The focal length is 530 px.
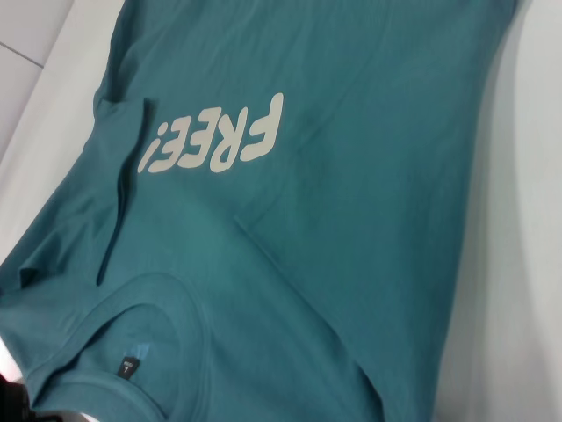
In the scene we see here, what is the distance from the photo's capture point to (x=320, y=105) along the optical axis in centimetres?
33.6

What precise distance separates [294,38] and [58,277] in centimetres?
32.5

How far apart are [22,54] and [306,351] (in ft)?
2.708

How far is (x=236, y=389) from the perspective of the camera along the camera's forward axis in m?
0.299

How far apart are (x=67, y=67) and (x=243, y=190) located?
1.863 ft

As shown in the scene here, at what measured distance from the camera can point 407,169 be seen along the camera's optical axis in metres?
0.274

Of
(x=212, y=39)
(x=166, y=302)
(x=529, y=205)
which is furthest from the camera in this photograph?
(x=212, y=39)

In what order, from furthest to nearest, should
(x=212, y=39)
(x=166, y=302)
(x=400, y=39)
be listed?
(x=212, y=39) > (x=166, y=302) > (x=400, y=39)

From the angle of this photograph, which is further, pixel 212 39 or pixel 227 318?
pixel 212 39

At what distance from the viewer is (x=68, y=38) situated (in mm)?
853

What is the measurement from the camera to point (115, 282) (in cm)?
44.0

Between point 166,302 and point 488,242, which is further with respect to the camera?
point 166,302

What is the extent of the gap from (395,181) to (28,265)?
41.3cm

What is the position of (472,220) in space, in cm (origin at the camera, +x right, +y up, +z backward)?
(9.5, -0.3, -27.1)

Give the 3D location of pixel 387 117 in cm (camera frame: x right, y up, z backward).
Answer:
(5.6, 5.3, -29.5)

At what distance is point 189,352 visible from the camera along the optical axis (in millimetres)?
339

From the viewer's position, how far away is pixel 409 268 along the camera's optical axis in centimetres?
25.7

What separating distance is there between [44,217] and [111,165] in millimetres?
97

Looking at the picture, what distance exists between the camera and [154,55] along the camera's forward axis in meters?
0.551

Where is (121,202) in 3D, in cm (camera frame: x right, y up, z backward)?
(-14.9, 1.0, -48.5)

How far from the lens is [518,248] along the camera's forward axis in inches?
9.91

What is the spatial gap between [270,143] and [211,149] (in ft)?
0.237

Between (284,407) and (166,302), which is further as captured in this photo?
(166,302)
